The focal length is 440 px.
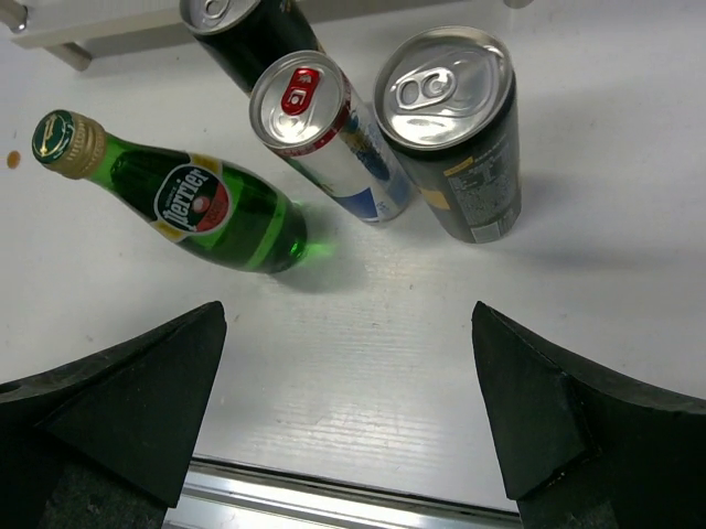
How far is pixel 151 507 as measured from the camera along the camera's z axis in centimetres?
10.0

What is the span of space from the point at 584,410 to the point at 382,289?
24.1cm

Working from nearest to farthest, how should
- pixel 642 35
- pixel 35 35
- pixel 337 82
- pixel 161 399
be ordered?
1. pixel 161 399
2. pixel 337 82
3. pixel 642 35
4. pixel 35 35

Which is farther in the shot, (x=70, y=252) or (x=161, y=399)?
(x=70, y=252)

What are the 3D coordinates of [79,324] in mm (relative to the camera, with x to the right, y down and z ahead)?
(-268, 59, 408)

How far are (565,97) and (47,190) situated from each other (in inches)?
19.82

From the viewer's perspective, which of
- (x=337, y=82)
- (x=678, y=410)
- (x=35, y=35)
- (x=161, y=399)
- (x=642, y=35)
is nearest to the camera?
(x=678, y=410)

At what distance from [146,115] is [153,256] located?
0.147 m

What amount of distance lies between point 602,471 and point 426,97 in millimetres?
140

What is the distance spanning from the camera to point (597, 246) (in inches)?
10.66

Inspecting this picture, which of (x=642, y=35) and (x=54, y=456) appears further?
(x=642, y=35)

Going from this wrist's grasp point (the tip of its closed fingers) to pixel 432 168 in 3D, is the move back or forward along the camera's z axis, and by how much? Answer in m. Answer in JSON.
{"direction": "forward", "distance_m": 0.027}

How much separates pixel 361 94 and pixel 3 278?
42.5cm

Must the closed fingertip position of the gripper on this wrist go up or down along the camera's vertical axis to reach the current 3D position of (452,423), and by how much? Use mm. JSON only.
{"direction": "down", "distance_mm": 87}

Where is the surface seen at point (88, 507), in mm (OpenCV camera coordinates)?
(-51, 45, 79)

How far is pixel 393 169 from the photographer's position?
0.891 feet

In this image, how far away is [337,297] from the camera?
32.4cm

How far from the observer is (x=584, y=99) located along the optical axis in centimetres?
28.9

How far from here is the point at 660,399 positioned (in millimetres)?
70

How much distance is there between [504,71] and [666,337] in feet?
0.630

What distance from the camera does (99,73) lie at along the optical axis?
46.2cm

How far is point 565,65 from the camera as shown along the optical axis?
29.7cm

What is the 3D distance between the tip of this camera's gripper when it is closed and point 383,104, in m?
0.088

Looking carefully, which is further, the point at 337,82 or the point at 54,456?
the point at 337,82

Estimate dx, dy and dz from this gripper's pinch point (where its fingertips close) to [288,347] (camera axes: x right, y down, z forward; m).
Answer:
(-0.051, 0.047, 0.181)

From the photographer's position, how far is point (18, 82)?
0.509m

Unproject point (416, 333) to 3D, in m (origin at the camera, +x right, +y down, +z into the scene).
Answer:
(0.037, 0.049, 0.300)
